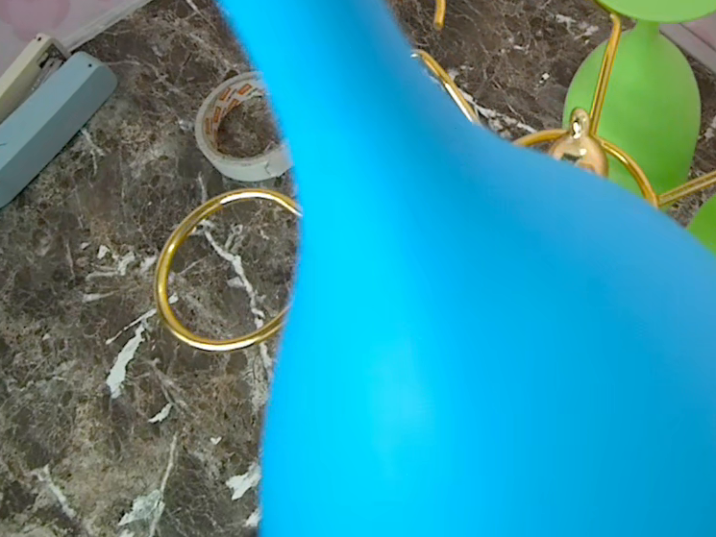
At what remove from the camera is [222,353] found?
554 millimetres

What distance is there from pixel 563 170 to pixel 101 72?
0.647m

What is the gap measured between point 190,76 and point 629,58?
0.468m

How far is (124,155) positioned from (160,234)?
87 millimetres

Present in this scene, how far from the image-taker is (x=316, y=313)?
2.42 inches

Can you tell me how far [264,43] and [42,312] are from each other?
602mm

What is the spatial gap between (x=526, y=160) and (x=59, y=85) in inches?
25.45

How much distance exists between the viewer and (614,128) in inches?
12.02

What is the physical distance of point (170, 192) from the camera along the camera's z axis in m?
0.615

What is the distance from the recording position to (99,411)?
0.562m

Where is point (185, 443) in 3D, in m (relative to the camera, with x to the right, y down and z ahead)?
(-0.110, 0.111, 0.538)

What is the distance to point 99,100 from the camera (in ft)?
2.156

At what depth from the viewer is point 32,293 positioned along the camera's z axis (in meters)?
0.611

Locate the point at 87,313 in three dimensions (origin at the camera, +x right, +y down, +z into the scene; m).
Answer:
(-0.194, 0.026, 0.593)

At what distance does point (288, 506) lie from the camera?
67 mm

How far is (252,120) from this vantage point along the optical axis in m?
0.619

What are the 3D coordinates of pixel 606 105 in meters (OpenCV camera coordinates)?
(0.125, -0.076, 0.303)
